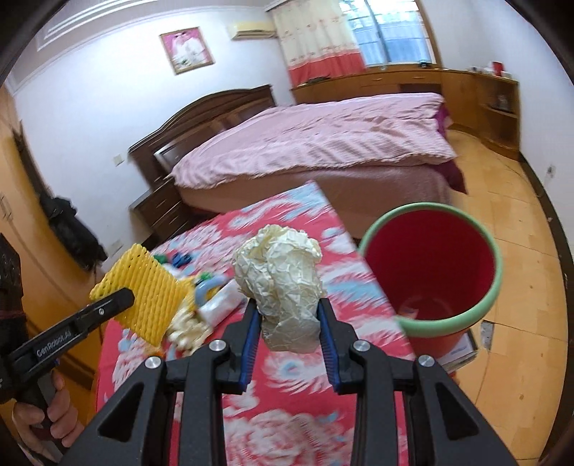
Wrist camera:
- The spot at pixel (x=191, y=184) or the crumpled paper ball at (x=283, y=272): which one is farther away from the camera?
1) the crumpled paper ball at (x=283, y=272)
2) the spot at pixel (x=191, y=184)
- 2)
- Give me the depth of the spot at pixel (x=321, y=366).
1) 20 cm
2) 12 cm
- 1)
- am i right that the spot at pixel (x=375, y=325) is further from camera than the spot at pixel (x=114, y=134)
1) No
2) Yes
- 1)
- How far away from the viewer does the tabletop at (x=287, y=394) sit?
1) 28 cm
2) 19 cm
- 2)
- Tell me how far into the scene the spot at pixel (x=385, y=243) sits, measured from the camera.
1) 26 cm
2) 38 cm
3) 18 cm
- 2)
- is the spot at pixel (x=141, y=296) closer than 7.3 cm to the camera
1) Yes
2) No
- 2)
